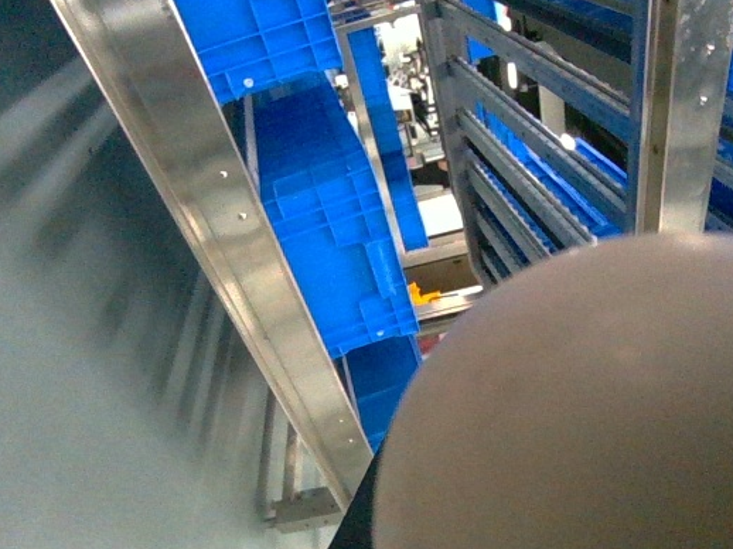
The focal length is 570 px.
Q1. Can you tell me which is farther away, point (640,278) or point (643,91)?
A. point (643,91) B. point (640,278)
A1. A.

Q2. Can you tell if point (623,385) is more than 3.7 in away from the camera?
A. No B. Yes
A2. A.

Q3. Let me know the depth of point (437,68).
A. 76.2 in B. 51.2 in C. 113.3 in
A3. B.

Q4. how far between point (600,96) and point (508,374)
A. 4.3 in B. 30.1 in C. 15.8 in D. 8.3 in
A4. B.

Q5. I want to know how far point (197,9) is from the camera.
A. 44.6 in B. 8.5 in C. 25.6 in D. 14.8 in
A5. C.

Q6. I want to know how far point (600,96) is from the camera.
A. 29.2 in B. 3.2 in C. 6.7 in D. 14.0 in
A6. A.

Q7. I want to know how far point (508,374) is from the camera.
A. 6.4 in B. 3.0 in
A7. B.

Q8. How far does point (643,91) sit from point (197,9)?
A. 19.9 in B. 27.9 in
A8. A.

